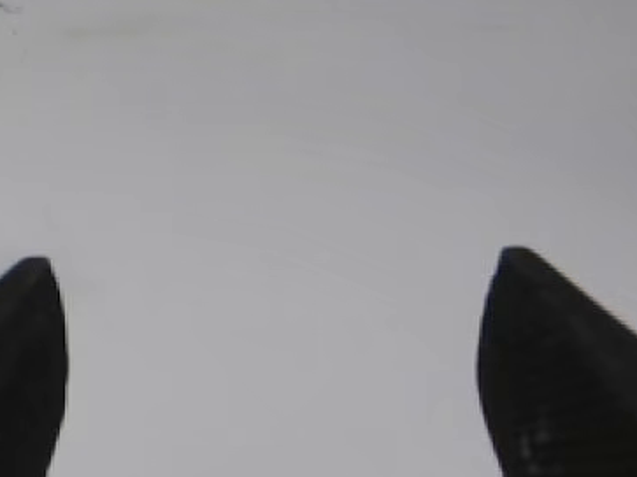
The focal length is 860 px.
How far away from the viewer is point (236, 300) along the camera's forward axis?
35.1 cm

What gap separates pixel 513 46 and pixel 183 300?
0.726ft

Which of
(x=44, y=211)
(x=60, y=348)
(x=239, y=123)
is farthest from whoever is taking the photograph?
(x=239, y=123)

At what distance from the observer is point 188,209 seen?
1.213 ft

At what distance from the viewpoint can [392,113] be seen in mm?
412

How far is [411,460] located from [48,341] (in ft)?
0.771

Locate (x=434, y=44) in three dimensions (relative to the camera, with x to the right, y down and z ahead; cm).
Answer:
(6.0, -10.0, 43.9)

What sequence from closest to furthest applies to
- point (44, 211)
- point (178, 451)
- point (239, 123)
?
point (178, 451) < point (44, 211) < point (239, 123)

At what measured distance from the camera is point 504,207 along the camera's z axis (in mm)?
390

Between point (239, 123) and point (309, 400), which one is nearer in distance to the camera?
point (309, 400)

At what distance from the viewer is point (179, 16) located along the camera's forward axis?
1.407 ft

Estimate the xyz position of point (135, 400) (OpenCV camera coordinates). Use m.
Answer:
(-0.067, 0.059, 0.324)

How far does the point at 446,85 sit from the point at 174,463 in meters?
0.222

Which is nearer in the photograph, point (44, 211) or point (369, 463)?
point (369, 463)

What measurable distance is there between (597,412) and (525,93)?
357 mm

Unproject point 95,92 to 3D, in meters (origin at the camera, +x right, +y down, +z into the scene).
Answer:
(-0.105, -0.069, 0.397)

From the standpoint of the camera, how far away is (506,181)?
398 mm

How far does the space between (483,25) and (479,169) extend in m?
0.096

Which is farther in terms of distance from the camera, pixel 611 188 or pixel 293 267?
pixel 611 188

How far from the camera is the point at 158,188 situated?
37.4cm

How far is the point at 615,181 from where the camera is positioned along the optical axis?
1.329 ft

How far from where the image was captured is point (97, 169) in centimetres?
37.5

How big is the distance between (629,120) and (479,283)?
0.419 feet
